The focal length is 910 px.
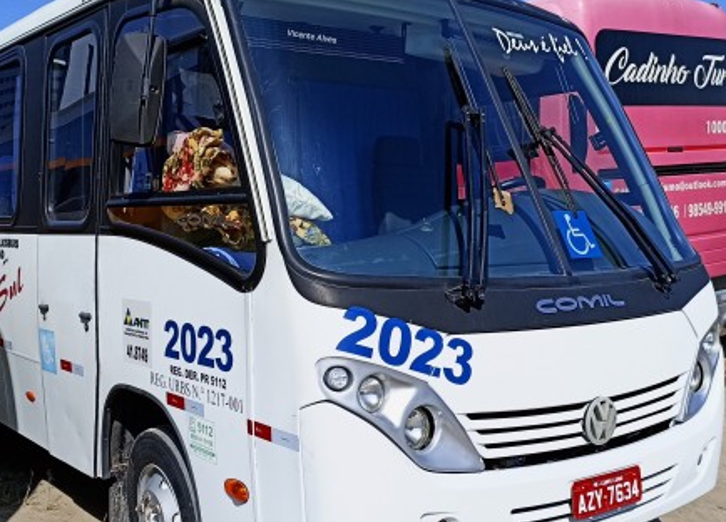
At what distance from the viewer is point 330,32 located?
3.61 meters

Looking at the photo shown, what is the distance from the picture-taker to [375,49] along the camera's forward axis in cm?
373

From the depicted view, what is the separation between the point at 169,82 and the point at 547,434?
207cm

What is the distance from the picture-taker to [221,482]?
11.1 ft

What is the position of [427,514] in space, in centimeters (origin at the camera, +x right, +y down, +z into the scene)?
(21, 84, 298)

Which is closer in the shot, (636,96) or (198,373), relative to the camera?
(198,373)

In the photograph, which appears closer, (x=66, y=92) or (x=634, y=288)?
(x=634, y=288)

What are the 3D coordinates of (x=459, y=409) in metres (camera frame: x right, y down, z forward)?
(0.32, 0.50, 3.06)

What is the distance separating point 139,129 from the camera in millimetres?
3417

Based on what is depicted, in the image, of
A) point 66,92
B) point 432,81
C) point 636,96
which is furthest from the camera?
point 636,96

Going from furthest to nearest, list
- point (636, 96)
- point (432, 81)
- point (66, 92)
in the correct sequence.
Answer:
point (636, 96), point (66, 92), point (432, 81)

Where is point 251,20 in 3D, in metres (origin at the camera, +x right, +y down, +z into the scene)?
(-0.42, -0.90, 3.44)

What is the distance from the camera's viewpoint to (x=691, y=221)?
342 inches

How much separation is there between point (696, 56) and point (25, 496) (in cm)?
708

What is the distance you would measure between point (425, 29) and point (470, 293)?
4.20 ft

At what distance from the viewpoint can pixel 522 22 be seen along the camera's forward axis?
14.2ft

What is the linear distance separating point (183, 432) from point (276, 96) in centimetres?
138

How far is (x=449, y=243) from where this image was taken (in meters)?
3.39

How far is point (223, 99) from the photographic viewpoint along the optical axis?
3.42m

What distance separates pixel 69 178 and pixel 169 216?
1116 millimetres

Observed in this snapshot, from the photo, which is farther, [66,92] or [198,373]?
[66,92]

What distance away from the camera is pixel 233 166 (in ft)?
11.3

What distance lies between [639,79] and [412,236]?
5724mm
